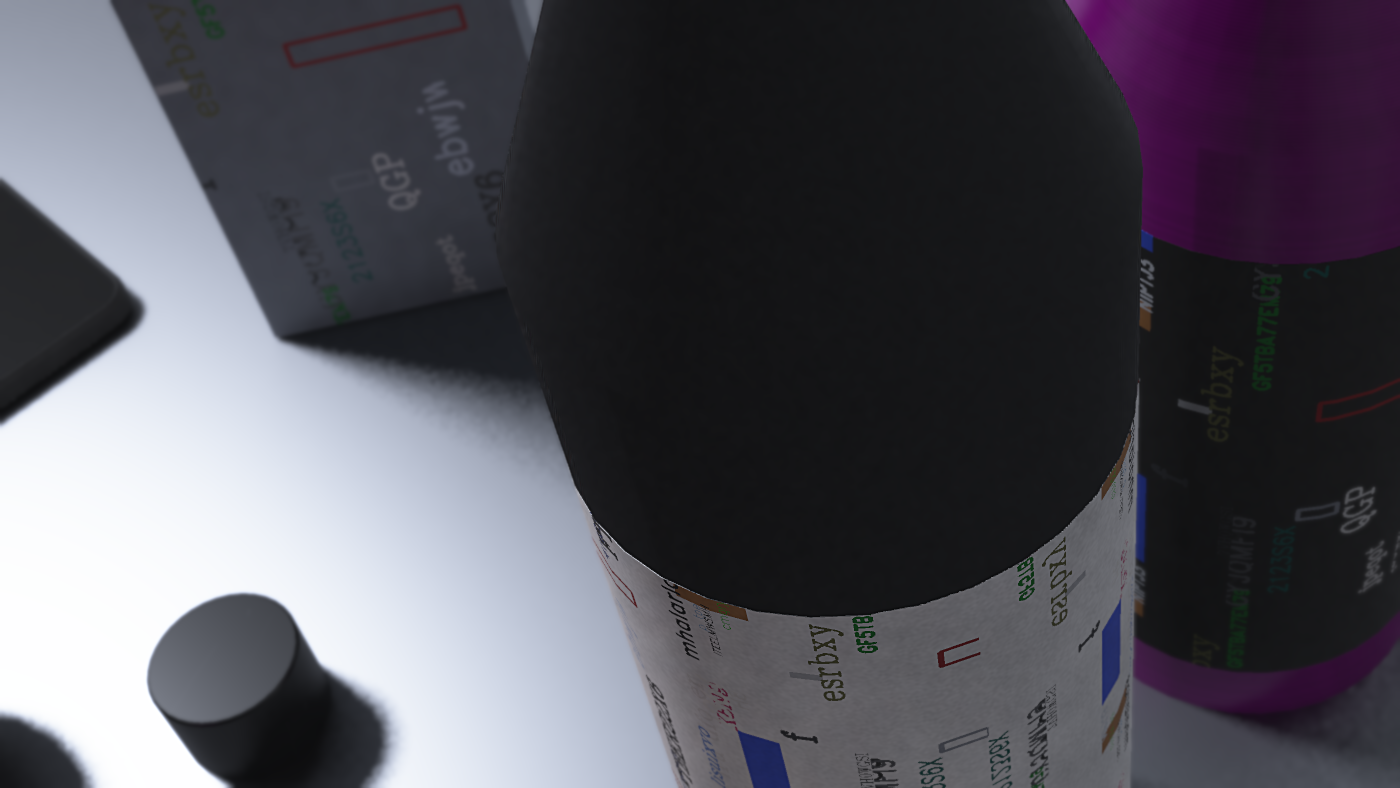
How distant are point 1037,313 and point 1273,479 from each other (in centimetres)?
13.6

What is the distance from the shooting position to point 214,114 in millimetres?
430

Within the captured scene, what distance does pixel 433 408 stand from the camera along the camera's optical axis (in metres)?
0.460

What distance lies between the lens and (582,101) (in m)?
0.189

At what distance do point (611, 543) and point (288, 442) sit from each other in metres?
0.244

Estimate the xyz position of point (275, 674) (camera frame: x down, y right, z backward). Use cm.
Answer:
(5.8, -8.8, -38.5)

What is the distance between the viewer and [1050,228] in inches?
7.60

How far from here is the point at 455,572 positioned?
16.73 inches

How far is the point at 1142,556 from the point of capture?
0.345 meters

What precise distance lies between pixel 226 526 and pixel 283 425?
0.105 ft

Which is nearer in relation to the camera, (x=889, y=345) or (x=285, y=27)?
(x=889, y=345)

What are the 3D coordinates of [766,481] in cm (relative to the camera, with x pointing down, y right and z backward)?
(1.0, 0.7, -20.2)

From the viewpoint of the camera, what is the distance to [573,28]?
188mm

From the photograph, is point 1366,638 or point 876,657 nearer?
point 876,657

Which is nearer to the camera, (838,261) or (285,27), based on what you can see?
(838,261)

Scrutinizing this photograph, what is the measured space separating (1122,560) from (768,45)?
0.103 metres

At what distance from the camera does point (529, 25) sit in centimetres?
45.9

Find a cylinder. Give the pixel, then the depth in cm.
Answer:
(239,685), 38.5 cm
